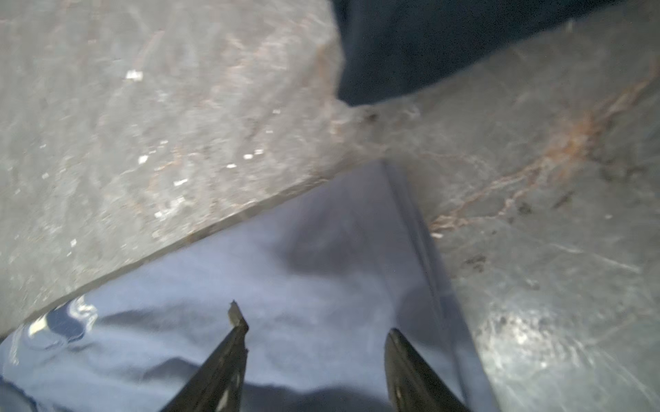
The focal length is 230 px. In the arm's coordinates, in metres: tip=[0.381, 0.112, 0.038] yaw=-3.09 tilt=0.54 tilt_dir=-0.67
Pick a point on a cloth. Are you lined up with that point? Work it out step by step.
Cloth: pixel (328, 269)
Where the gripper would land: (337, 303)
Offset right in the picture ≈ -0.005 m
Offset up in the picture ≈ 0.016 m
Picture right, in the arm's axes = (cos(yaw), sin(yaw)) = (cos(-3.09), sin(-3.09)) = (-0.999, -0.052)
Picture up, in the arm's axes = (-sin(yaw), cos(yaw)) = (0.052, -0.999)
Move = offset right × picture right + offset up × picture up = -0.005 × (-0.999, -0.052) + 0.016 × (0.052, -0.999) = (0.006, -0.016) m
Target = tip + move = (0.381, 0.112) + (0.006, -0.016) = (0.387, 0.096) m
Distance to move = √(0.006² + (-0.016)²) = 0.017 m
Lined up (within 0.02 m)? 0.017 < 0.02, so yes
